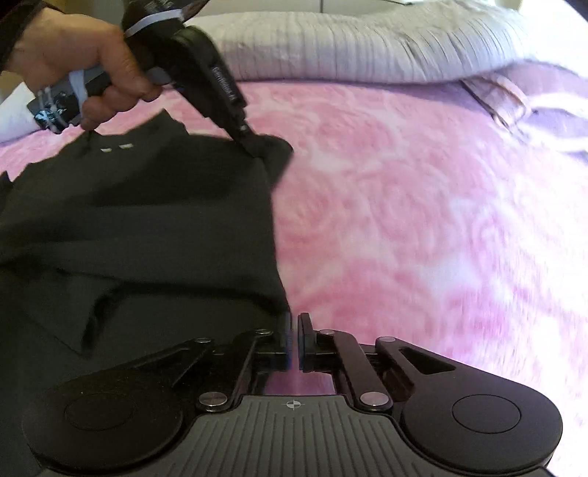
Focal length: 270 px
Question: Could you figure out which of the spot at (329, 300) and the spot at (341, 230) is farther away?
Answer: spot at (341, 230)

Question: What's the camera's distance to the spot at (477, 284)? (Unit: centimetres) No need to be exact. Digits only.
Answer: 19

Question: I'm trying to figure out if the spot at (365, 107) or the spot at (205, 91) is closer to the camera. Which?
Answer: spot at (205, 91)

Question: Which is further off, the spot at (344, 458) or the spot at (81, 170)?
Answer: spot at (81, 170)

